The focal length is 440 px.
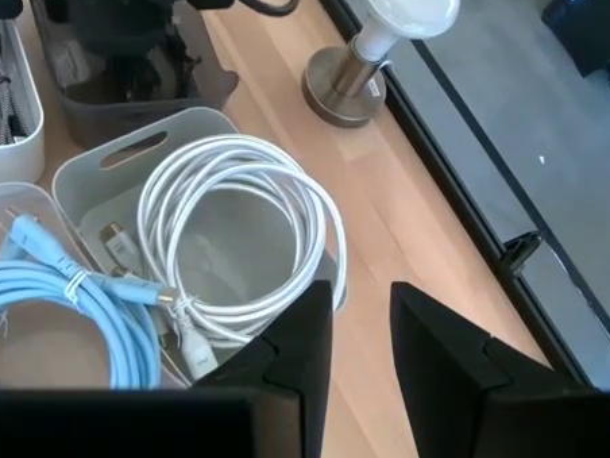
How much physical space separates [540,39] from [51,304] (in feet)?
9.11

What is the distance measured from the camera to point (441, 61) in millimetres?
1993

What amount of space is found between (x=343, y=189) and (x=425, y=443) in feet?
1.30

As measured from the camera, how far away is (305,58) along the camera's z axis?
515mm

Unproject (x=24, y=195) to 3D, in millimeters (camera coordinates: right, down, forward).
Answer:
(-189, -23, 304)

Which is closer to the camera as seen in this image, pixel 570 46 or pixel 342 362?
pixel 342 362

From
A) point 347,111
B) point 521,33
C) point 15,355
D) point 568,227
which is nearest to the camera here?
point 15,355

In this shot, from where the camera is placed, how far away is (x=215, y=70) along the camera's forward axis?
0.38 meters

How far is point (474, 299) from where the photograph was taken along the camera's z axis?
0.48m

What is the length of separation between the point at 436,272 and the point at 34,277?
373 millimetres

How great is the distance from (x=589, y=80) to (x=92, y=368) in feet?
9.59

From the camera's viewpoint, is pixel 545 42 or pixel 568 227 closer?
pixel 568 227

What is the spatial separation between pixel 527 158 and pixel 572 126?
0.48 m

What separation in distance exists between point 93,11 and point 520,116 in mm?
2184

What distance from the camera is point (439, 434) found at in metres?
0.07

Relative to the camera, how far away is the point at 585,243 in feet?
6.35

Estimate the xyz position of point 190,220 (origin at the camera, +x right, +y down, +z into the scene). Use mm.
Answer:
(-100, -7, 393)

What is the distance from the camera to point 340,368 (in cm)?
40.2

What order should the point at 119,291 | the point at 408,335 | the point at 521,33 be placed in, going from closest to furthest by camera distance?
the point at 408,335 → the point at 119,291 → the point at 521,33

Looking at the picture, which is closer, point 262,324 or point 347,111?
point 262,324

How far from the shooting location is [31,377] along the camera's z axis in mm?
314

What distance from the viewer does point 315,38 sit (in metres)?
0.53

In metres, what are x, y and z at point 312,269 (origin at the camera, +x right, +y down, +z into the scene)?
(0.006, 0.029, 0.315)
